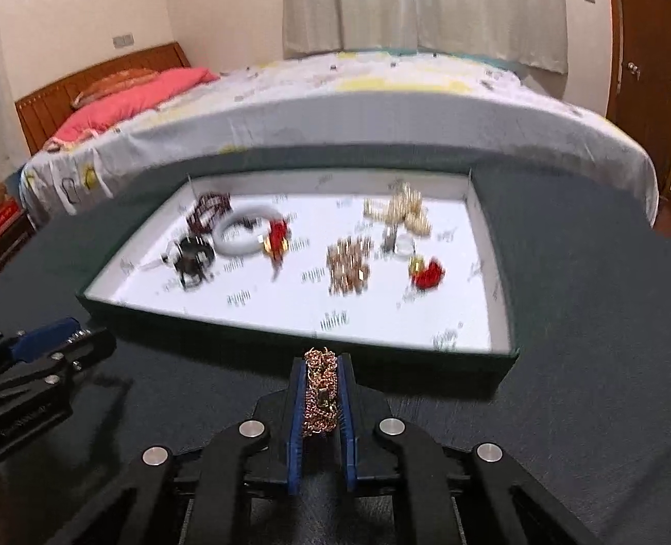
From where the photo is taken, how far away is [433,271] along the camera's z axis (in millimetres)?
217

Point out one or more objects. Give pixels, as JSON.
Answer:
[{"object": "gold chain bracelet", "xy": [321, 397]}]

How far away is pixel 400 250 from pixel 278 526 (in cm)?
21.3

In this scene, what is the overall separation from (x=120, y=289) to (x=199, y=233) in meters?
0.10

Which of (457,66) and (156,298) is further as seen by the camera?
(457,66)

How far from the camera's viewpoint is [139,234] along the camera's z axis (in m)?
0.28

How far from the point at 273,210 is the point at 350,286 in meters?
0.12

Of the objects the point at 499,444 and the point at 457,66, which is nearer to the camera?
the point at 499,444

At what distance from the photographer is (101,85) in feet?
3.15

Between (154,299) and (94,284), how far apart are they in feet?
0.22

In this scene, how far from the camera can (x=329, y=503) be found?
0.401 feet

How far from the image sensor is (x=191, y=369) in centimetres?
18.7

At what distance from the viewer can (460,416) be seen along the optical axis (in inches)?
5.86

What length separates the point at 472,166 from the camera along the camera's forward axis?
15.54 inches

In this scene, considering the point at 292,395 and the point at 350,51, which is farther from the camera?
the point at 350,51

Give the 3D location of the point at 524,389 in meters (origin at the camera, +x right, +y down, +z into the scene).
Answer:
(0.113, 0.067, 0.154)

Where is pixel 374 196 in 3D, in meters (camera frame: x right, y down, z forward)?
(0.040, -0.079, 0.321)

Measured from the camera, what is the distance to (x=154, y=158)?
0.63 m
